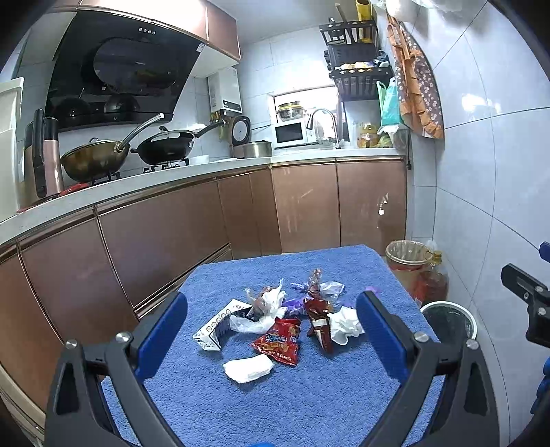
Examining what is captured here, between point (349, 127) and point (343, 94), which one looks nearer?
point (343, 94)

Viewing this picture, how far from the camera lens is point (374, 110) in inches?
56.12

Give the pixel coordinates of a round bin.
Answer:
(449, 322)

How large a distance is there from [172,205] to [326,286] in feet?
1.89

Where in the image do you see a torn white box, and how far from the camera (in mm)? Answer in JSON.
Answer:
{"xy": [220, 325], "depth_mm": 338}

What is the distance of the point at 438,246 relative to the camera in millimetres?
862

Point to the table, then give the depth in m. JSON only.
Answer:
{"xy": [309, 406], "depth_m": 0.207}

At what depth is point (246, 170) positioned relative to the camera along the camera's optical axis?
1.14 meters

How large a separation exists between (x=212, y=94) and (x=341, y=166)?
127.0cm

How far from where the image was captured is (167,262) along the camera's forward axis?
0.67 meters

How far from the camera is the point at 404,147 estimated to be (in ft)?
3.03

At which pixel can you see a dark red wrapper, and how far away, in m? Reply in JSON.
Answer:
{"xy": [320, 323], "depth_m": 0.298}

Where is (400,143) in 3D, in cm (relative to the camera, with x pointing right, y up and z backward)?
(69.6, 47.7, -92.3)

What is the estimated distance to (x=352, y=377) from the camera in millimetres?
239

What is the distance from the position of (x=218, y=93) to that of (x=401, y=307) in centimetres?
189.2

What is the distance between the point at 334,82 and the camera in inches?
43.02

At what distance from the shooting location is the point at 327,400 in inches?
8.34

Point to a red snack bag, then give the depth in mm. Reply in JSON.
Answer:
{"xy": [279, 340], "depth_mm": 304}

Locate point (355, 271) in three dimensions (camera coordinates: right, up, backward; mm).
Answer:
(218, -106, -520)

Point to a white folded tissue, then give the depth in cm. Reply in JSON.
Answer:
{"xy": [248, 369], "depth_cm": 26.3}

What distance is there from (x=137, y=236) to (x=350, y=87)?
1.56 m

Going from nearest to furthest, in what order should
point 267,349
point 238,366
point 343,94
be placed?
point 238,366
point 267,349
point 343,94

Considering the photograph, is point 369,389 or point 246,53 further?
point 246,53
